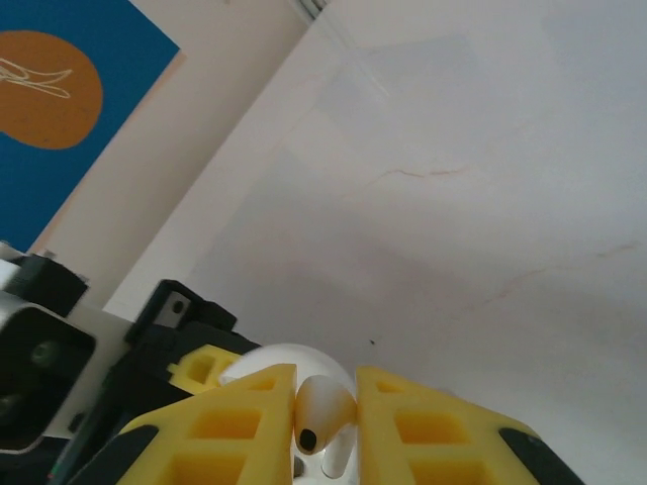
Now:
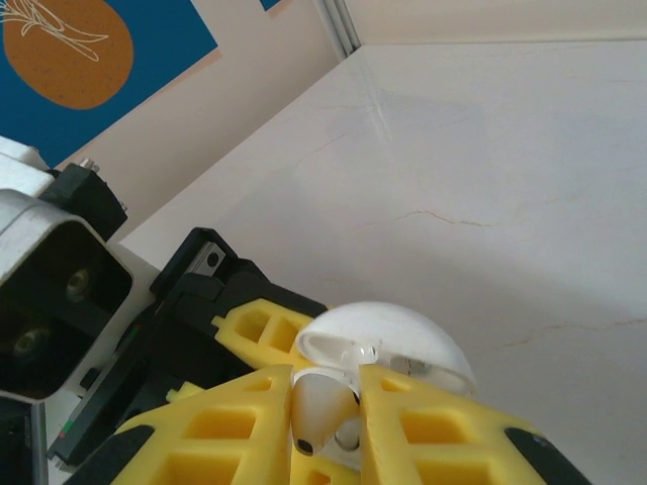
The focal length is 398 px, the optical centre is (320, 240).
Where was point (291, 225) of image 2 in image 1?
[274, 214]
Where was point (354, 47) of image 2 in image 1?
[319, 8]
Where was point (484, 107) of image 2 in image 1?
[448, 37]
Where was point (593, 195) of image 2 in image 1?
[568, 109]
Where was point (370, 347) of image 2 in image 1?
moved
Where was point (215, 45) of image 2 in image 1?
[177, 48]
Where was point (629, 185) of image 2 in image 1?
[608, 86]
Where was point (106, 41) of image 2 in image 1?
[71, 76]
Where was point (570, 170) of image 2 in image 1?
[541, 85]
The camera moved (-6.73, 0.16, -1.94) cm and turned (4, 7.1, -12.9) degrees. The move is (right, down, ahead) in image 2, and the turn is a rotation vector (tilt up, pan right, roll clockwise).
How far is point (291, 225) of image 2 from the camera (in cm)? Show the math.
Match in image 1: (274, 214)
Lens distortion: small
Without the rotation = (274, 214) rotated by (-4, -7.1, 12.9) degrees = (228, 226)
Parallax in x = 228 − 291 = -63 px
Pixels from centre = 228 − 320 = -92 px
Depth = (focal length × move right − pixels from centre × move ahead) / parallax = (398 × (-6.73) − (-92) × (-1.94)) / (-63) = (-2678.54 − 178.48) / (-63) = -2857.02 / (-63) = 45.3 cm
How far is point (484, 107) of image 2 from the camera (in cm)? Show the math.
Match in image 1: (448, 37)
Lens distortion: small
Without the rotation = (448, 37) rotated by (-4, -7.1, 12.9) degrees = (429, 103)
Parallax in x = 429 − 484 = -55 px
Pixels from centre = 429 − 320 = 109 px
Depth = (focal length × move right − pixels from centre × move ahead) / parallax = (398 × (-6.73) − 109 × (-1.94)) / (-55) = (-2678.54 − (-211.46)) / (-55) = -2467.08 / (-55) = 44.9 cm
